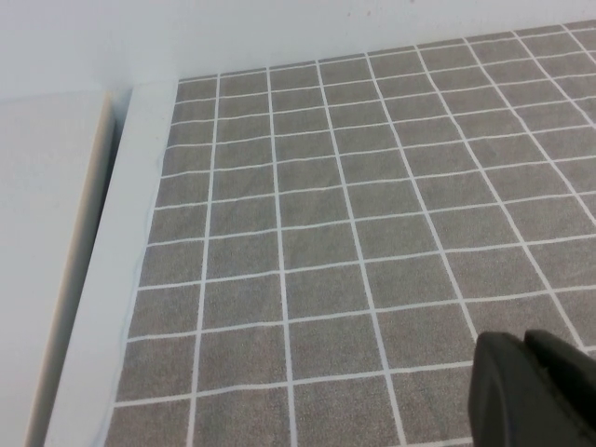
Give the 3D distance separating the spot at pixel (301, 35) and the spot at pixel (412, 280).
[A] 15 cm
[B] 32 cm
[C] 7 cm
B
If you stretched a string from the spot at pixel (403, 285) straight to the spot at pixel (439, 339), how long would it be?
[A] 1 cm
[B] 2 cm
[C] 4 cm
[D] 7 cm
C
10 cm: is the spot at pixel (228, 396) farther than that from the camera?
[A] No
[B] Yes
B
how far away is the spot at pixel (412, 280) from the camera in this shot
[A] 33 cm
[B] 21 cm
A
